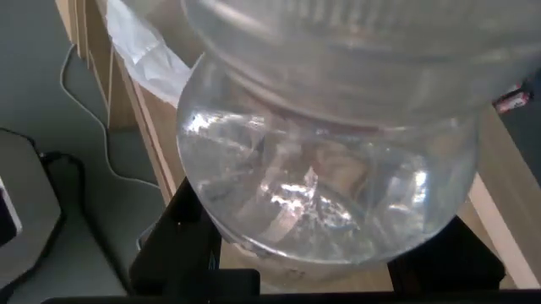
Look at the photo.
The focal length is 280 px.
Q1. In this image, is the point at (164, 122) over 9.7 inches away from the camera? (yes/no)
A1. Yes.

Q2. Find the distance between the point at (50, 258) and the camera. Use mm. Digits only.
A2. 869

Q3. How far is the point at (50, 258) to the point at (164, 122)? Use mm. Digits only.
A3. 778

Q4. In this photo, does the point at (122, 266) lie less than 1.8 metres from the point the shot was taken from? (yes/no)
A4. Yes.

